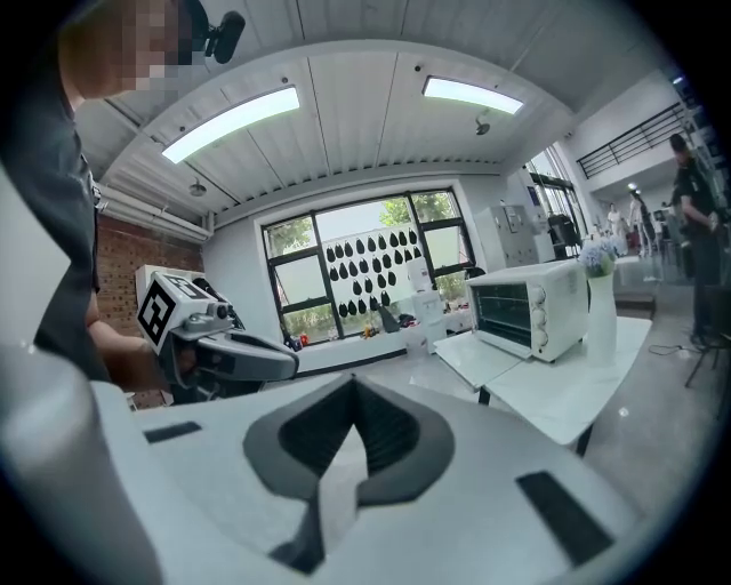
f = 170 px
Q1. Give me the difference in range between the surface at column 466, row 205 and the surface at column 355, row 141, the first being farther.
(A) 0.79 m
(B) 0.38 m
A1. A

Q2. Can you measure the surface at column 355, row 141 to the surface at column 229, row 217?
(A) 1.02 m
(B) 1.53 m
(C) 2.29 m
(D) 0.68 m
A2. C

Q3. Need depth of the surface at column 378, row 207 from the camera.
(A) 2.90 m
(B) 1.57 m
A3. A

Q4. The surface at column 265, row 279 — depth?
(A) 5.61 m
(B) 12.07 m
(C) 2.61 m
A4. C

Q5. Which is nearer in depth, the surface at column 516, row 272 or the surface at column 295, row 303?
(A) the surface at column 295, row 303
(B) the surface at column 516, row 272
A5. B

